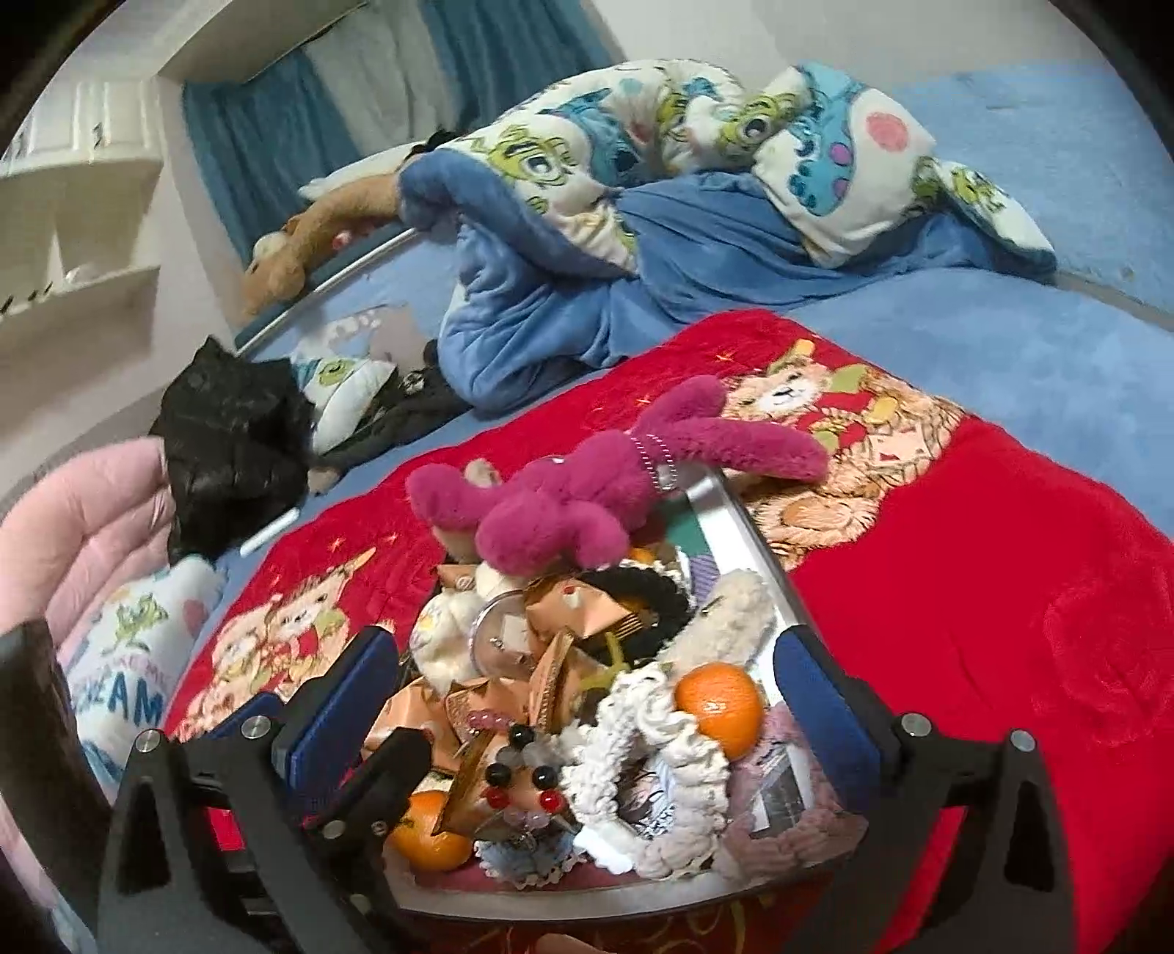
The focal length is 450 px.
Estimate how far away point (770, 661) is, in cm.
18.1
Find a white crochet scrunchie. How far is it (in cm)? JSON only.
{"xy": [637, 710], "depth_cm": 12.5}
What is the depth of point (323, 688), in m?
0.077
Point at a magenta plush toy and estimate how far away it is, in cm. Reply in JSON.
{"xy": [577, 508], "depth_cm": 23.1}
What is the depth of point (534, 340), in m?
0.734
